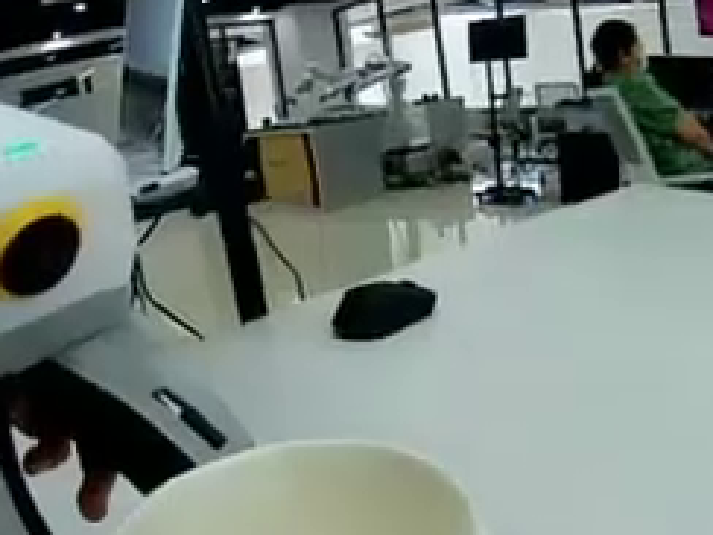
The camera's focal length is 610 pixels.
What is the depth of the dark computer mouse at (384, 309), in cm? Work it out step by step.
True span ≈ 8.8 cm
Endpoints: (337, 309), (433, 309)
Span in the image = 433 - 337 = 96 px
Depth = focal length * true span / span in the image = 610 * 8.8 / 96 = 55.9 cm
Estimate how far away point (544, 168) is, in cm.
434.0
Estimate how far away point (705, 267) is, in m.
0.56
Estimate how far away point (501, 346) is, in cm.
46.9
